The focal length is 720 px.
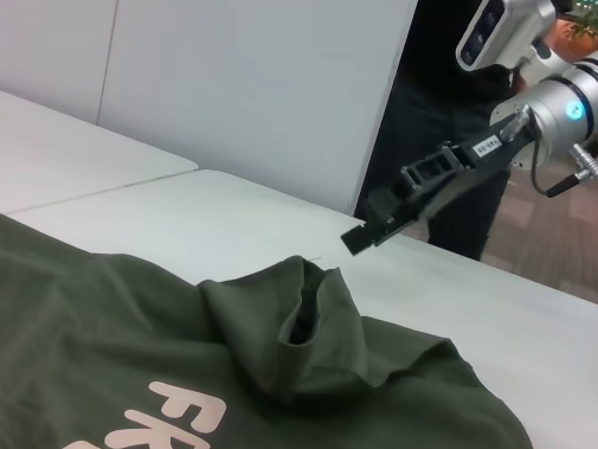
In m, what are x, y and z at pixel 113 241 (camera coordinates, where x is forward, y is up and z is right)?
(0.616, -0.014, -0.160)

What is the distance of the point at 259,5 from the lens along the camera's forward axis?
909 millimetres

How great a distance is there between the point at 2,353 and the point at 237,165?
0.60 metres

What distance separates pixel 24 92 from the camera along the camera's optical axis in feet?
3.44

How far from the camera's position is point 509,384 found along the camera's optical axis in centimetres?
54.9

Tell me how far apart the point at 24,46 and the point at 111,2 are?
0.16 meters

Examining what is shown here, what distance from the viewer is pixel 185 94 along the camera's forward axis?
96.8 cm

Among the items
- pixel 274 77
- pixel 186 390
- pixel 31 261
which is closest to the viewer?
pixel 186 390

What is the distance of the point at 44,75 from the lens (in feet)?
3.38

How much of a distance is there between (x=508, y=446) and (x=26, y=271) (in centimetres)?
33.5

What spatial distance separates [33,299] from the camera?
18.28 inches

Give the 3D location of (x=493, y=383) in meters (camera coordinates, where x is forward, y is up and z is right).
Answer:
(0.542, -0.117, 0.142)

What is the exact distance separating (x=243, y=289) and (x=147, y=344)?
74mm

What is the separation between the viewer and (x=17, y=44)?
1034 millimetres

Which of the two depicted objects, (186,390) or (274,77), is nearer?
(186,390)

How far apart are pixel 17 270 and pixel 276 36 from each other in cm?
52.0

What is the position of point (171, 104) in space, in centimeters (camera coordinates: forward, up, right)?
(97.8, 16.4, -17.5)

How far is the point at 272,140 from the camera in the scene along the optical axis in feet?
3.09

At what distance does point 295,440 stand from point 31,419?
0.479 ft

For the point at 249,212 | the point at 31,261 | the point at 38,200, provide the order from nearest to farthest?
the point at 31,261 < the point at 38,200 < the point at 249,212

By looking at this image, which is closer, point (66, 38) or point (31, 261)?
point (31, 261)

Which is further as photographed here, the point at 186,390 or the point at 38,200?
the point at 38,200

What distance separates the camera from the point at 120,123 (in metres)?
1.01
